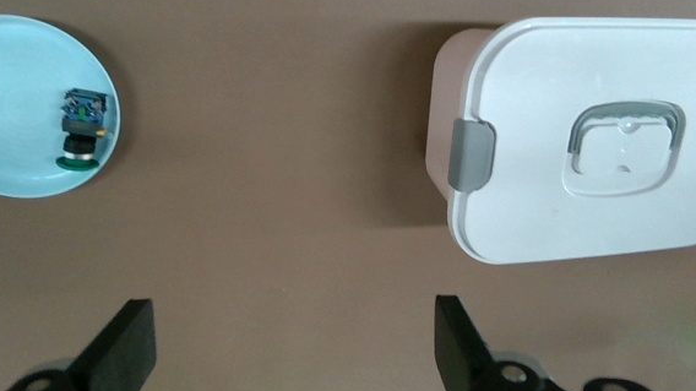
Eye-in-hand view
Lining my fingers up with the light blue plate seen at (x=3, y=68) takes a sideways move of 30.8cm to the left.
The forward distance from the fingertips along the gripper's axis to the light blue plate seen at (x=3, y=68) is 30.5cm.
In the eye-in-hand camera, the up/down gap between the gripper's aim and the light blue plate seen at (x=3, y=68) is 9.2cm up.
